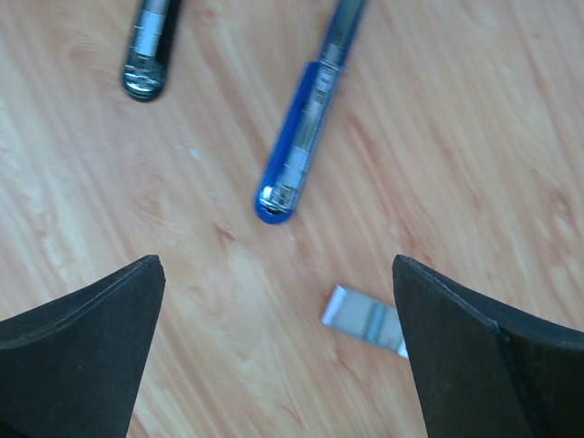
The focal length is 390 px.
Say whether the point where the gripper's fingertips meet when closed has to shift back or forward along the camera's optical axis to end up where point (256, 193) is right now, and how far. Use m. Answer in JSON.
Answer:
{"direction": "forward", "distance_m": 0.200}

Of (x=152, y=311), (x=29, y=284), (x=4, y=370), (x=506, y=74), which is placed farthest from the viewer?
(x=506, y=74)

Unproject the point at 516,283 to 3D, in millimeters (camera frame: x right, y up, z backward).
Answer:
(241, -69, -428)

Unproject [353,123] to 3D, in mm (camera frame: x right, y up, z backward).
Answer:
(59, 92, -378)

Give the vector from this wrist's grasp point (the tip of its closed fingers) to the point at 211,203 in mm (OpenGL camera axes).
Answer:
(-60, 30, -192)

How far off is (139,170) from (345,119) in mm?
194

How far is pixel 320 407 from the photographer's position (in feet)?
1.21

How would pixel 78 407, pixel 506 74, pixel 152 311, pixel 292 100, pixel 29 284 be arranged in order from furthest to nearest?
1. pixel 506 74
2. pixel 292 100
3. pixel 29 284
4. pixel 152 311
5. pixel 78 407

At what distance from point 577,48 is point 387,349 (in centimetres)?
40.2

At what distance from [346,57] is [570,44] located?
0.946ft

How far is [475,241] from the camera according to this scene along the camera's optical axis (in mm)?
415

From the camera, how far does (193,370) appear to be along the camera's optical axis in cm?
33.7

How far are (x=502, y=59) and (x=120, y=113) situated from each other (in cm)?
39.2

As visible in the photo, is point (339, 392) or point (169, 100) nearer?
point (169, 100)

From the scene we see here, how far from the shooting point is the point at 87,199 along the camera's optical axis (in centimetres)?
31.4

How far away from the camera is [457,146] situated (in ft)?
1.34

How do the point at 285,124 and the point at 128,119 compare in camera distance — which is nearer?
the point at 128,119

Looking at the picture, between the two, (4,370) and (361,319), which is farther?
(361,319)

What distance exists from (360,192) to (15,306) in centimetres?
31.0

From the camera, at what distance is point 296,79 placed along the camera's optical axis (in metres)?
0.36

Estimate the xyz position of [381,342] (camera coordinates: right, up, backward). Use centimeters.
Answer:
(8.5, -11.8, -37.7)

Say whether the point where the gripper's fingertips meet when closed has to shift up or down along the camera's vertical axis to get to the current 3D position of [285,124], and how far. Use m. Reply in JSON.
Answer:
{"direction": "up", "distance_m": 0.103}

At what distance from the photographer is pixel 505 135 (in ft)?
1.40

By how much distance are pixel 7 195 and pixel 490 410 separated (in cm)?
34.7

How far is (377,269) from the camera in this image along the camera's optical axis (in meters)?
0.38

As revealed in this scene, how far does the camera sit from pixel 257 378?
0.35m

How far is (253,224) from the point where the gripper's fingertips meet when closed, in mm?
204
